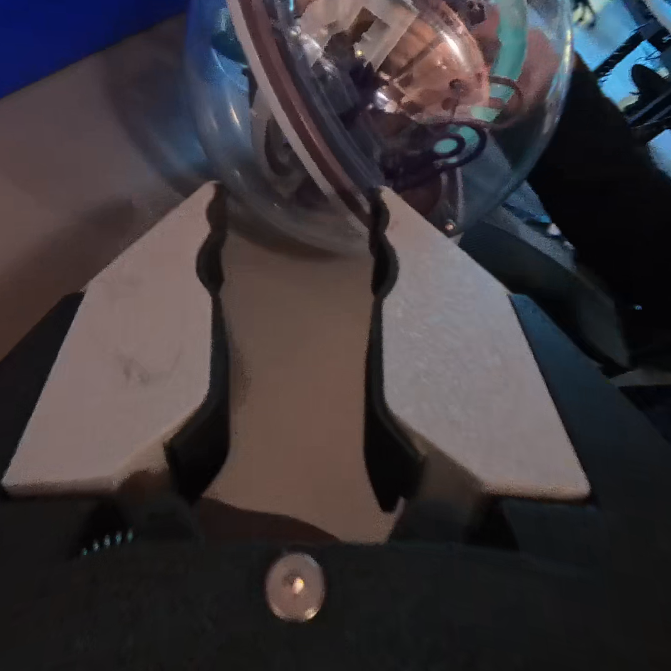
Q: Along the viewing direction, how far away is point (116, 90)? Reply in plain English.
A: Roughly 22.2 centimeters.
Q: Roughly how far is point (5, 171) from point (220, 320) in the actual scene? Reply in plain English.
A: About 15.1 centimeters.
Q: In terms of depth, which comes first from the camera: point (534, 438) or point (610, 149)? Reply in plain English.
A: Point (534, 438) is closest.
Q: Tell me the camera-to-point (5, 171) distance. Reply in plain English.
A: 17.5 centimeters, roughly.
